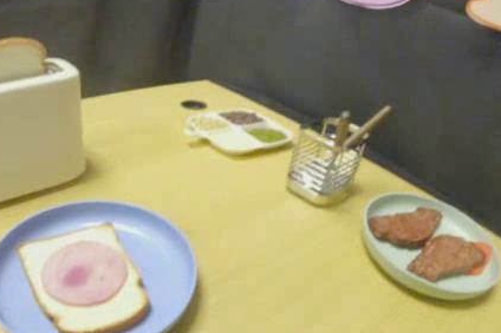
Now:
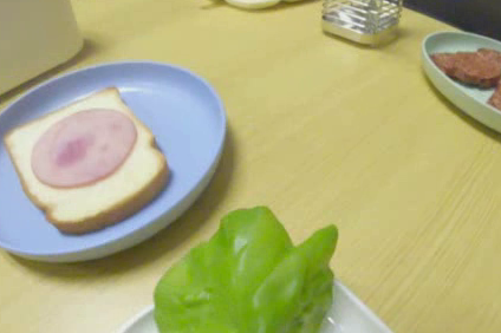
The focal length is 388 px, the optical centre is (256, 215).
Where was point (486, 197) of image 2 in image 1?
out of view
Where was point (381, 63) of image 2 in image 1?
[328, 222]
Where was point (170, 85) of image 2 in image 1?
[157, 230]
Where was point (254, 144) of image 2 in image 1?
[216, 290]
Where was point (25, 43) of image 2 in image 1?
[41, 158]
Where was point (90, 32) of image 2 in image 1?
[92, 153]
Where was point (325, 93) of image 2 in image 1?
[277, 248]
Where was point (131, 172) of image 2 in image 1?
[121, 303]
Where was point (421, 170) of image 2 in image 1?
[340, 320]
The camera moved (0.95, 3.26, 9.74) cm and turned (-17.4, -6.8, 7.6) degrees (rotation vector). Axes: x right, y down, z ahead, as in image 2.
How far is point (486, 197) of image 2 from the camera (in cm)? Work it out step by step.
Same point in image 1: out of view, so can't triangulate
Depth by eye ≈ 26.7 cm
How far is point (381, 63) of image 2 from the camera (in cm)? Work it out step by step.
Same point in image 1: (328, 222)
Lens distortion: too large to triangulate
Depth by eye ≈ 38.1 cm
